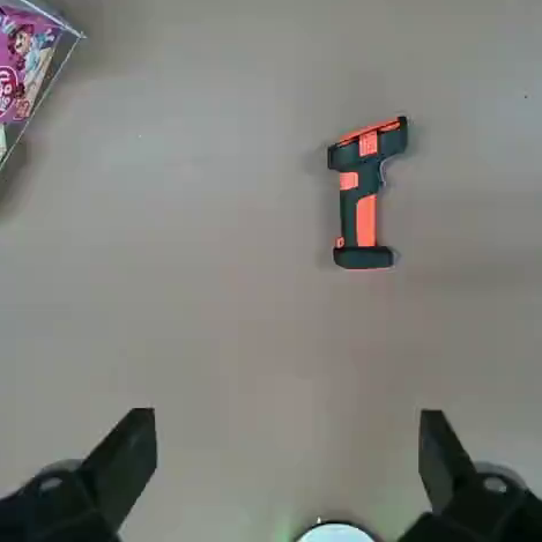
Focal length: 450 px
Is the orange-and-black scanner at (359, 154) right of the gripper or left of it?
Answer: Should be right.
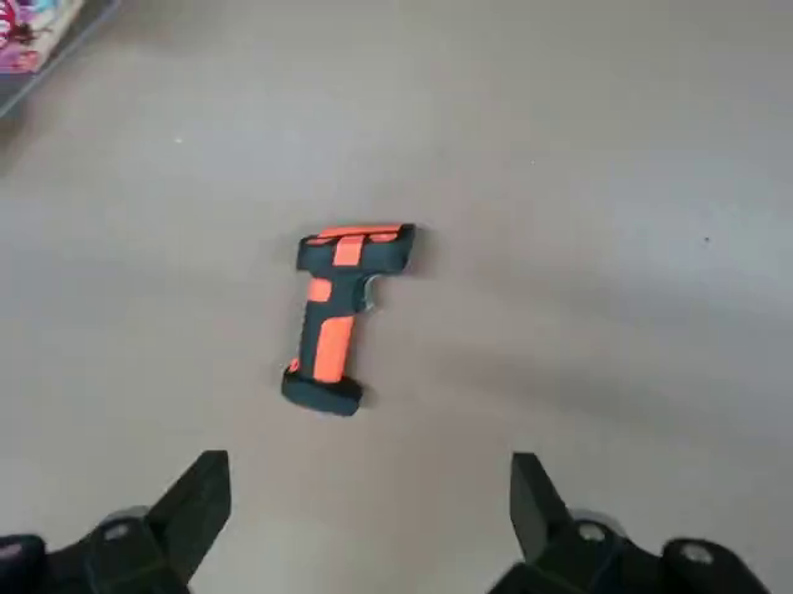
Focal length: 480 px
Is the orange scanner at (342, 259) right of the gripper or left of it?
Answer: Should be left.
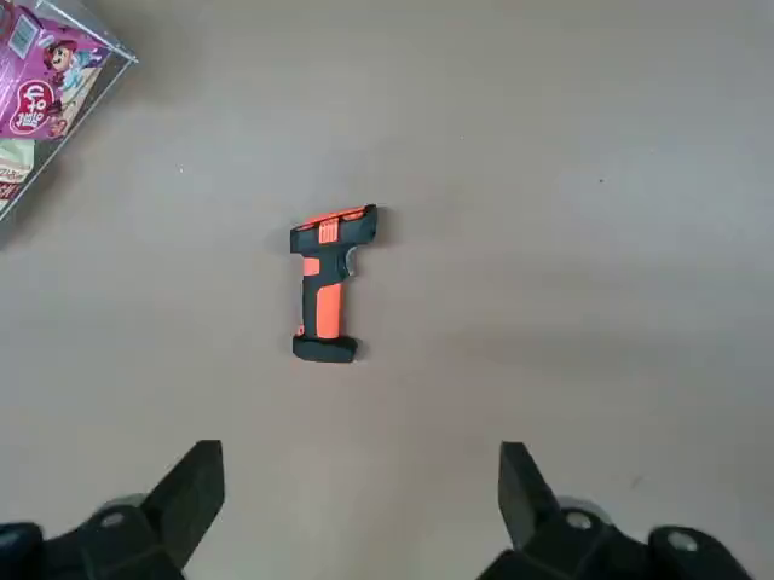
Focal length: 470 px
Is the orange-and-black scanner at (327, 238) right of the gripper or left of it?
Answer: Should be left.
